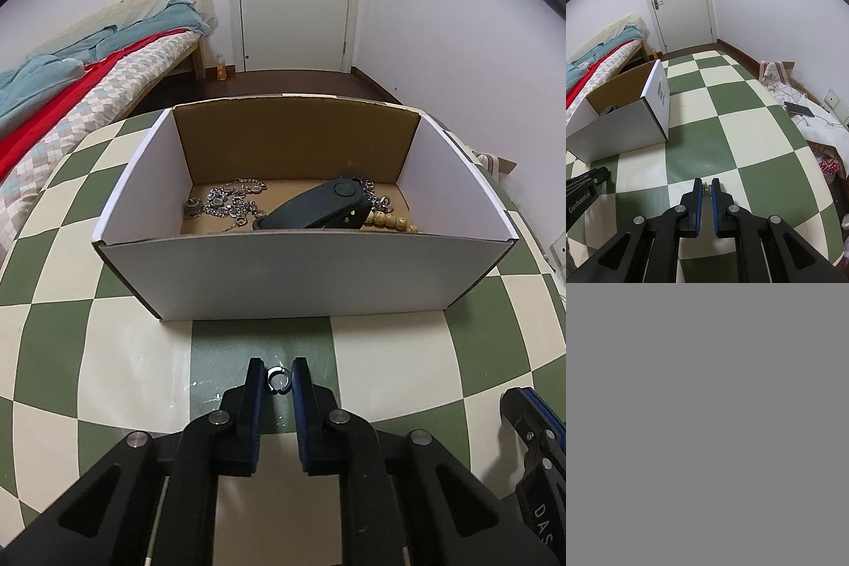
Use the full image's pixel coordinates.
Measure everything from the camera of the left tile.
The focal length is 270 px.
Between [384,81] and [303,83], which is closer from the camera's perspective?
[384,81]

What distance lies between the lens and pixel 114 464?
4.5 centimetres

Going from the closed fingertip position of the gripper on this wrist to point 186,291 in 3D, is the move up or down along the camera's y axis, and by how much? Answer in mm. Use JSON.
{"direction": "up", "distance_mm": 37}

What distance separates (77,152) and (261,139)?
29.2 centimetres

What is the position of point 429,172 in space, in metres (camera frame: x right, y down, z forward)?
(0.099, -0.075, 0.149)

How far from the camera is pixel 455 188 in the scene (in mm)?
125

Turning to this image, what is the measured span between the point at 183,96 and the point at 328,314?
1842 millimetres

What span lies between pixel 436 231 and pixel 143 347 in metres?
0.190

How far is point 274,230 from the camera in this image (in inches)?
3.16

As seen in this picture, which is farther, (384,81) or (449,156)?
(384,81)

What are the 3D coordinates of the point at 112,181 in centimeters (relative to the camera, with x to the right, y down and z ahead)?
(-16.2, -10.0, 20.5)

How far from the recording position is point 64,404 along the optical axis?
0.107m

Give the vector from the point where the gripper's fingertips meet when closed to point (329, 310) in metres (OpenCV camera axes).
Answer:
(0.027, -0.027, 0.005)

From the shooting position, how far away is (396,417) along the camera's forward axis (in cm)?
11.4

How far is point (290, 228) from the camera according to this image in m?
0.109

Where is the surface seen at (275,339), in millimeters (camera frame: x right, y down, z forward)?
(-3, 29, 134)

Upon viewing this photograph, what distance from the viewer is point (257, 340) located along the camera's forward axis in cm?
13.4

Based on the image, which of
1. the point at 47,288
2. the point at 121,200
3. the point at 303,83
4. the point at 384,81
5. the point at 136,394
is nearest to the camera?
the point at 121,200

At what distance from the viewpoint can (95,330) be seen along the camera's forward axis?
132mm

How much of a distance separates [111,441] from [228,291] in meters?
0.105

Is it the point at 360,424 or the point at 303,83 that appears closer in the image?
the point at 360,424

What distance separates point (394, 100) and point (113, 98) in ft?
4.877

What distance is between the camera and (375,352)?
0.430ft

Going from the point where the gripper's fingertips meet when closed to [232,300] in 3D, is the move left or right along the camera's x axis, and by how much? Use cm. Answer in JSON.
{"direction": "left", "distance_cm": 1.9}

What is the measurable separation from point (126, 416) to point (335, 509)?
0.379 feet

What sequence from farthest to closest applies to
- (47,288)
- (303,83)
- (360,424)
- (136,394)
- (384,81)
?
1. (303,83)
2. (384,81)
3. (47,288)
4. (136,394)
5. (360,424)

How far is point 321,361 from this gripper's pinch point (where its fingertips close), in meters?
0.023
